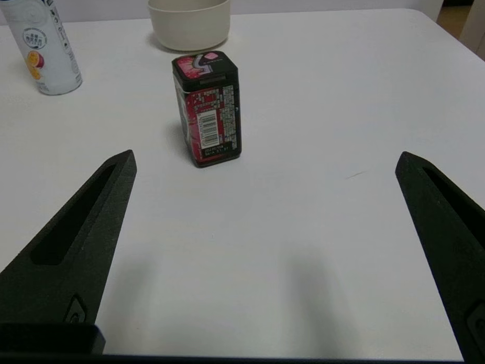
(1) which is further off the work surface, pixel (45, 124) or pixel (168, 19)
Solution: pixel (168, 19)
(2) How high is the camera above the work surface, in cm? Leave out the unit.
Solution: 18.3
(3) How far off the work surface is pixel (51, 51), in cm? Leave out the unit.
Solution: 5.1
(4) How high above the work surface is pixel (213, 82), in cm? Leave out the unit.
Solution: 7.6
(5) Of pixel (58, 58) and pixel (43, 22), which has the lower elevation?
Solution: pixel (58, 58)
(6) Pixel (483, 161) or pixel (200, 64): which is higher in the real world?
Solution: pixel (200, 64)
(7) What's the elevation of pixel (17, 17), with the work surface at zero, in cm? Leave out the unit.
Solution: 8.8
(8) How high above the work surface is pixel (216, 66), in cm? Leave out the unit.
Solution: 8.2
